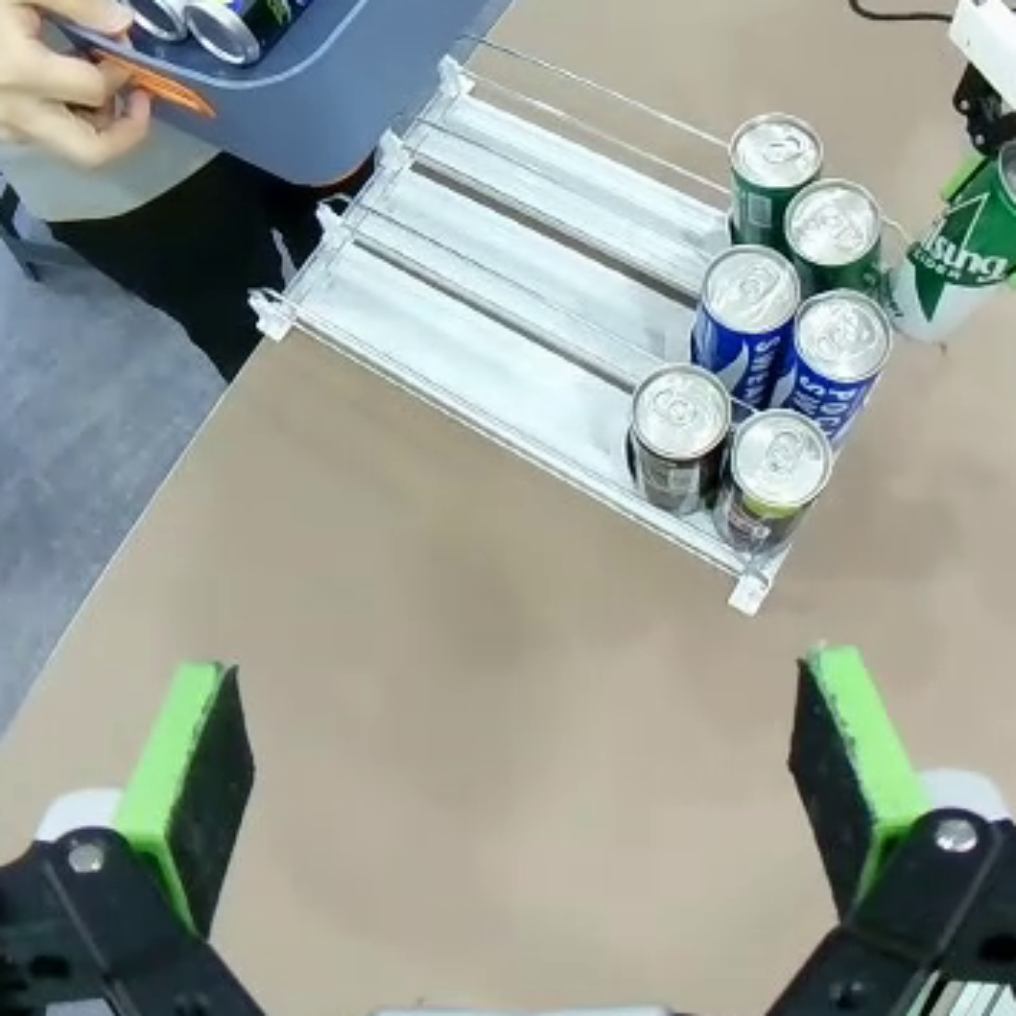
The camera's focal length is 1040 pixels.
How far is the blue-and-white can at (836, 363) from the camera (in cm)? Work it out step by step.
Actual size ≈ 4.5 cm
Edges: (793, 342), (873, 381)
Apparent size = √((873 - 793)² + (381 - 342)²) = 89 px
Depth = focal length × actual size / apparent size = 1040 × 4.5 / 89 = 52.6 cm
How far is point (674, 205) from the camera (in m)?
0.700
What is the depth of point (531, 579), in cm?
61.6
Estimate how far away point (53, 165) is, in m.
0.688
